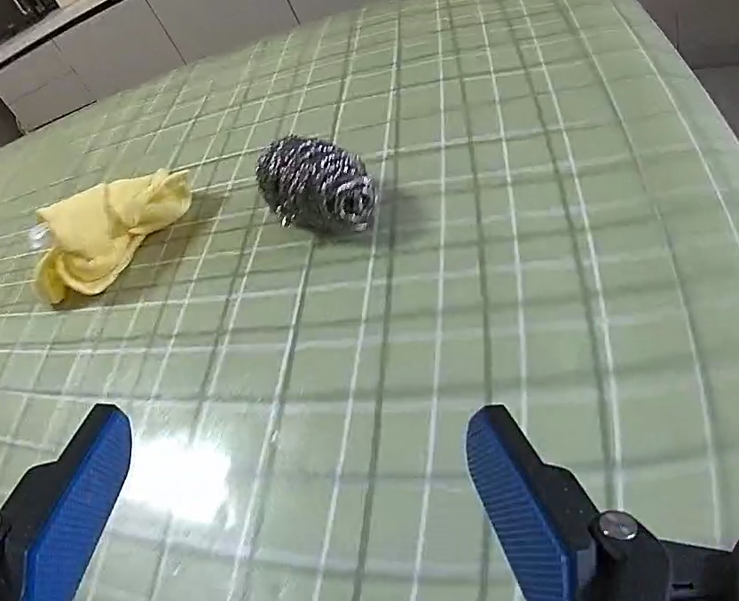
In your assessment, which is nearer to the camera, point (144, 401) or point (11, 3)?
point (144, 401)

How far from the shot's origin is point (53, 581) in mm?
66

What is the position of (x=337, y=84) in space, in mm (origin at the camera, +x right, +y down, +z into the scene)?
(-21, -163, 392)

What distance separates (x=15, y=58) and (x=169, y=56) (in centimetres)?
68.0

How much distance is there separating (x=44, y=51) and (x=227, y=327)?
6.433ft

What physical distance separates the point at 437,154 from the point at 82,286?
0.236 metres

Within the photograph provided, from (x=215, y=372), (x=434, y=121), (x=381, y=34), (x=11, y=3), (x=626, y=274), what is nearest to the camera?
(x=626, y=274)

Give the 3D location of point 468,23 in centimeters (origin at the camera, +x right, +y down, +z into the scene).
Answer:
(8.6, -21.9, 39.3)

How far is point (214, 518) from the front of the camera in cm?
21.4

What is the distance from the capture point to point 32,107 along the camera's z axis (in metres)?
1.803

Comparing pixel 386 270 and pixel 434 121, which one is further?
pixel 434 121

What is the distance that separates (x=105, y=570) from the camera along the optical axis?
0.209 m

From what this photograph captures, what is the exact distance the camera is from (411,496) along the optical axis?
0.649 feet

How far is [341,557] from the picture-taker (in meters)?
0.190

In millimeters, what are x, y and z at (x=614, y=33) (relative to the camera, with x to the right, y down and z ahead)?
(183, -187, 332)

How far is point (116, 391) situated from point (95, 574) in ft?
0.341

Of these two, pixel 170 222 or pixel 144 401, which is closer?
pixel 144 401

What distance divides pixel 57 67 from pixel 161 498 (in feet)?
6.620

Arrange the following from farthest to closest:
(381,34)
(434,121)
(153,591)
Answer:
(381,34)
(434,121)
(153,591)

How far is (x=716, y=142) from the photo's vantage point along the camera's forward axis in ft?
0.812

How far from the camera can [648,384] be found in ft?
0.632

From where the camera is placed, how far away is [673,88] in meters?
0.282

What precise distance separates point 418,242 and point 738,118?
1.646m
